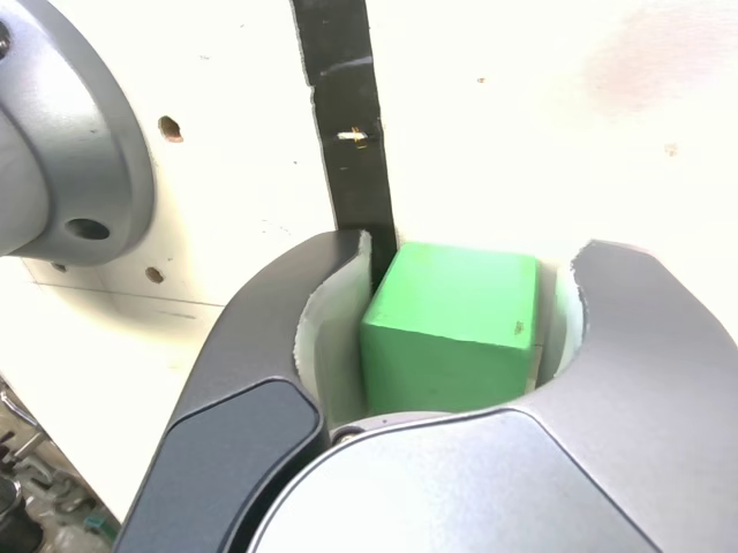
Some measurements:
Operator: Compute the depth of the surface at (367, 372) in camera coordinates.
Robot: 0.114 meters
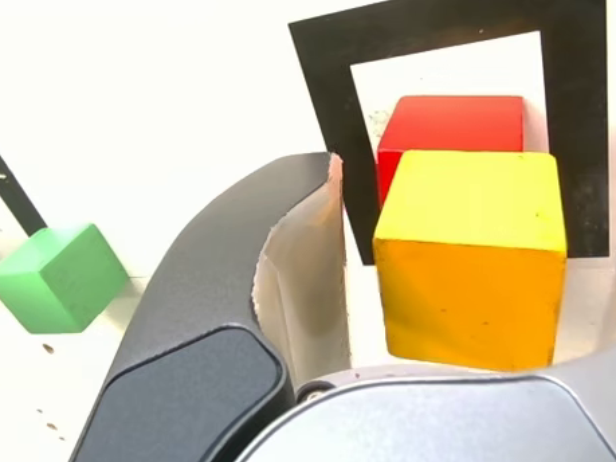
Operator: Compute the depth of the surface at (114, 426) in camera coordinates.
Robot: 0.066 meters
